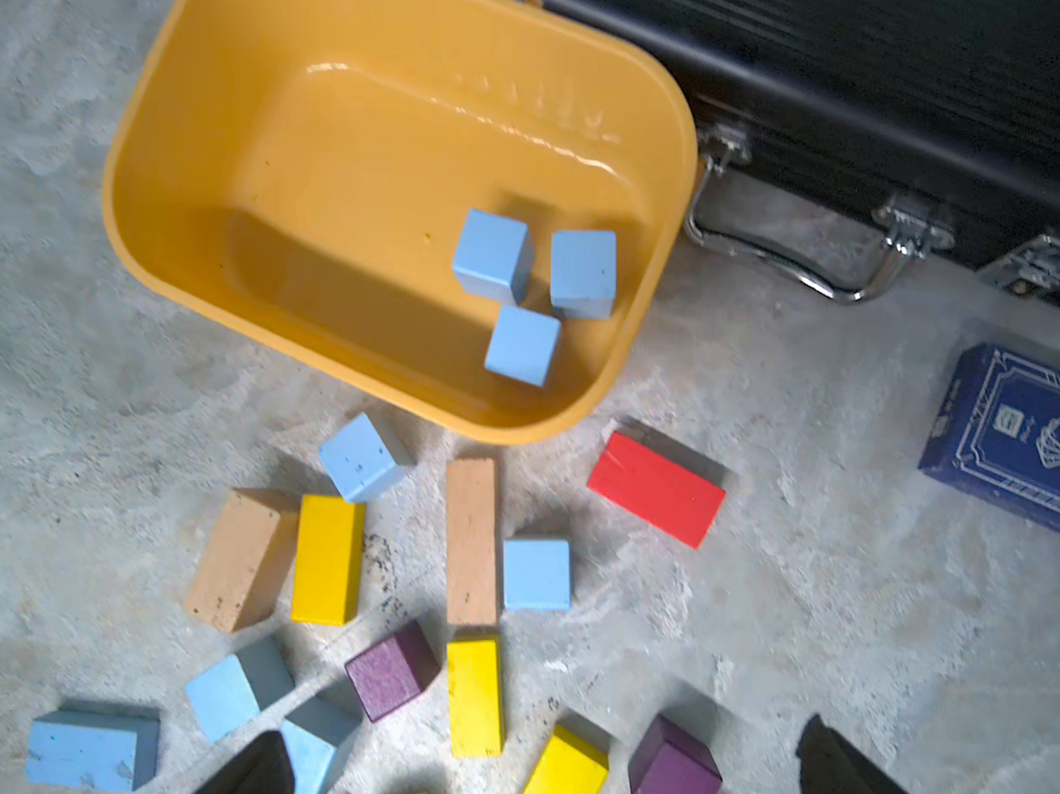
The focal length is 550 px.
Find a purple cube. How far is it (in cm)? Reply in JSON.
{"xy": [392, 669], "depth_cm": 25.0}
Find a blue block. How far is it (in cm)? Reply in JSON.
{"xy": [91, 750], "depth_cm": 27.6}
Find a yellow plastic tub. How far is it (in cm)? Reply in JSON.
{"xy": [344, 107], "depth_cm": 29.8}
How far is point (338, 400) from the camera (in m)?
0.292
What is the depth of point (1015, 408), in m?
0.240
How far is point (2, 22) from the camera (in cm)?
32.9
